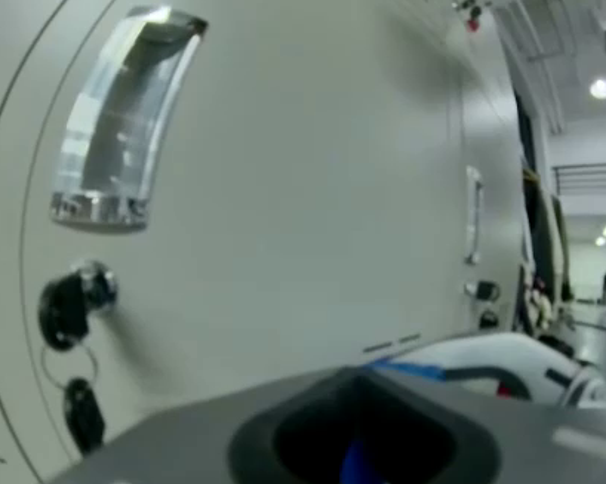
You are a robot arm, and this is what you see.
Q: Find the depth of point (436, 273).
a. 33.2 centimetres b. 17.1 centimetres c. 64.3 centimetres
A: b
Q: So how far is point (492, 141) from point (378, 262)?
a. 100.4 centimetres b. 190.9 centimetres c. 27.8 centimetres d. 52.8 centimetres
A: c
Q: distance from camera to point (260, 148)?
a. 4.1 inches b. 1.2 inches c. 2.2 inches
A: a
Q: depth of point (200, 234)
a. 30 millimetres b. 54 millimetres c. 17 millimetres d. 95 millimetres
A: d
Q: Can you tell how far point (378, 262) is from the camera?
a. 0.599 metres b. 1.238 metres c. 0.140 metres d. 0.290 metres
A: c
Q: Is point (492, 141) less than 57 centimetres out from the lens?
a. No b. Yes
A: b
